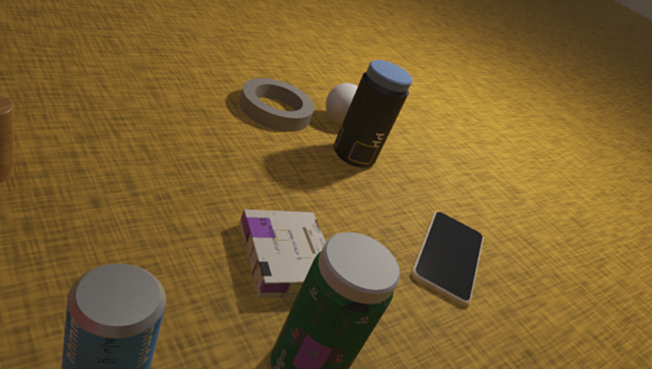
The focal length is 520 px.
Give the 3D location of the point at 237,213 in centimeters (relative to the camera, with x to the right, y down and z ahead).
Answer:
(-10.1, 3.3, 59.2)

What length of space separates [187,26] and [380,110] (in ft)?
1.456

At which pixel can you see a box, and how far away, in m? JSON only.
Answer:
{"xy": [280, 249], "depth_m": 0.536}

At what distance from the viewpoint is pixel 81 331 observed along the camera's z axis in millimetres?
282

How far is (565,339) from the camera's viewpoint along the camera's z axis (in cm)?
61.3

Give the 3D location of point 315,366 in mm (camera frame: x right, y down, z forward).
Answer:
(-8, 142, 408)

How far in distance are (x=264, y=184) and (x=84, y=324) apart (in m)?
0.383

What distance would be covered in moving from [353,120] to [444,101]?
1.387 ft

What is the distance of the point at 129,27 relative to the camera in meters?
0.862

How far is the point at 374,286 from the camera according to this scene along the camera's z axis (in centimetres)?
36.6

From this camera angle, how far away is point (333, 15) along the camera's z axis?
1.274 m

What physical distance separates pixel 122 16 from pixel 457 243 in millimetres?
661

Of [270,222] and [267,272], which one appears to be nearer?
[267,272]

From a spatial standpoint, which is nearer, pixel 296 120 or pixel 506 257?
pixel 506 257

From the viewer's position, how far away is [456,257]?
65.2 cm

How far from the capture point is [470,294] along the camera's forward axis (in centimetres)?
60.7

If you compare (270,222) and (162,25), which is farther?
(162,25)

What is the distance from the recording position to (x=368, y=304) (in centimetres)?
37.3

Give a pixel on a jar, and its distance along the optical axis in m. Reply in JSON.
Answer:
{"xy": [337, 304], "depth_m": 0.369}
